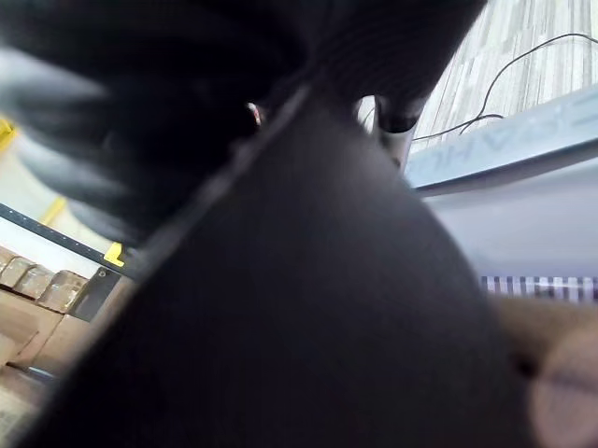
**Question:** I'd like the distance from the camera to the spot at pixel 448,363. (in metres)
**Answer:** about 0.070 m

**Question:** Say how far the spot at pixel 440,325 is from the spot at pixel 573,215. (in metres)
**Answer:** about 0.155 m

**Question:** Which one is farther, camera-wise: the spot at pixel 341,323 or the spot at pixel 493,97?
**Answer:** the spot at pixel 493,97

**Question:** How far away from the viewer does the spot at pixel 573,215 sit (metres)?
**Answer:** about 0.161 m

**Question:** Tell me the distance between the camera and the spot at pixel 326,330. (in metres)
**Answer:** about 0.059 m

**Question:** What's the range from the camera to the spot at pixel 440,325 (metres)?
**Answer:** about 0.072 m

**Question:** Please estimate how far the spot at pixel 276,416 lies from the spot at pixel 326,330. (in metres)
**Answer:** about 0.027 m

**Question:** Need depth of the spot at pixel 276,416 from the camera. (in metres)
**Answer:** about 0.068 m

